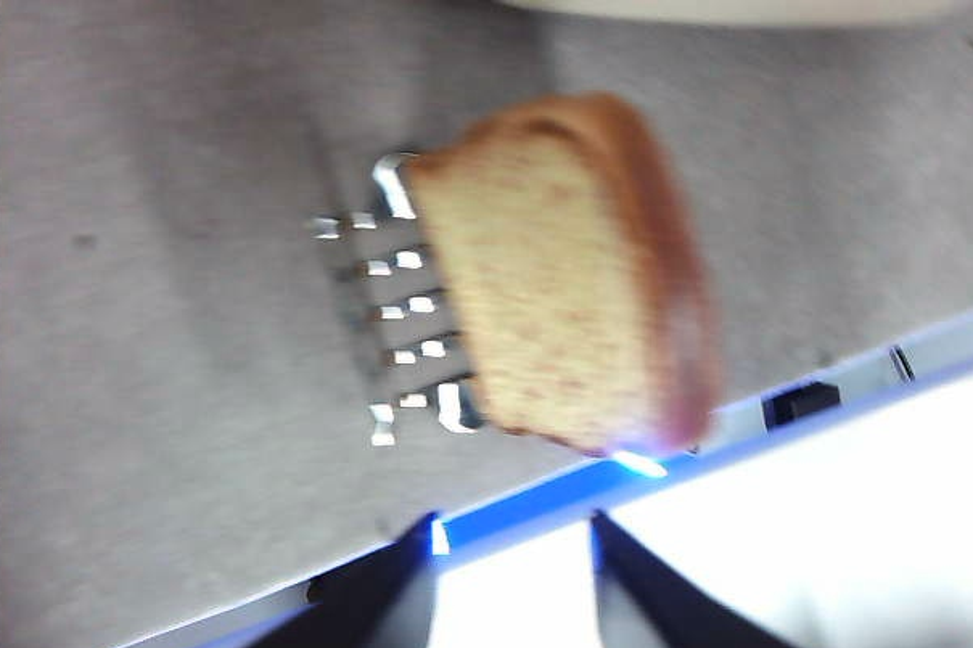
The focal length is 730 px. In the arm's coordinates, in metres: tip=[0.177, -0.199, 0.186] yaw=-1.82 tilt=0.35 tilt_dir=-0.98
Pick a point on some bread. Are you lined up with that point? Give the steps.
Bread: pixel (552, 216)
Going straight down, the gripper lands at: (415, 409)
Gap right in the picture: about 0.026 m
Gap up in the picture: about 0.067 m
Picture right, in the arm's axes = (cos(yaw), sin(yaw)) = (cos(-1.82), sin(-1.82)) = (-0.247, -0.969)
Picture up, in the arm's axes = (-sin(yaw), cos(yaw)) = (0.969, -0.247)
Move = gap right * picture right + gap up * picture up = 0.026 * (-0.247, -0.969) + 0.067 * (0.969, -0.247) = (0.059, -0.042) m
Target = tip + move = (0.177, -0.199) + (0.059, -0.042) = (0.236, -0.241) m
Length of the move = sqrt(0.059^2 + (-0.042)^2) = 0.072 m
Lined up (within 0.02 m)? 0.072 >= 0.02, so no
